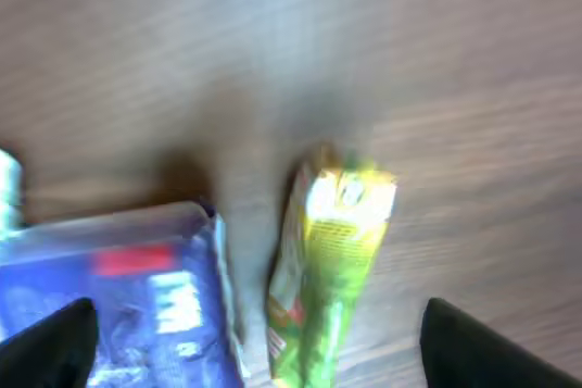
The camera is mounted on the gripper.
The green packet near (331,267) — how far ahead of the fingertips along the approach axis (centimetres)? 6.4 centimetres
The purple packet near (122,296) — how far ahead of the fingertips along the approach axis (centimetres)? 6.1 centimetres
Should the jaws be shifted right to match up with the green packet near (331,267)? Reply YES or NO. YES
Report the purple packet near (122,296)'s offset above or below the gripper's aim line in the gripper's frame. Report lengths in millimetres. 49 millimetres down
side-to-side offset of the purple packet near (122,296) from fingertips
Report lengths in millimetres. 63 millimetres to the left
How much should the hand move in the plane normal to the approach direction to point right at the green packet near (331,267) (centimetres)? 3.8 centimetres to the right and 3.4 centimetres down
